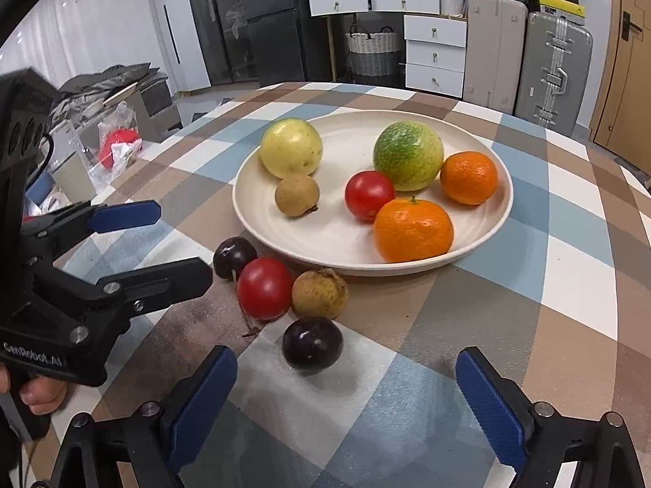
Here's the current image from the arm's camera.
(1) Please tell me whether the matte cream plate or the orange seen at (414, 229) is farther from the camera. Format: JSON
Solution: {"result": "matte cream plate"}
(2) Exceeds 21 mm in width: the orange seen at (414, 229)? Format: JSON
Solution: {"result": true}
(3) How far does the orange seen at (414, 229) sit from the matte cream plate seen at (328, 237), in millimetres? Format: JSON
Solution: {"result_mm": 63}
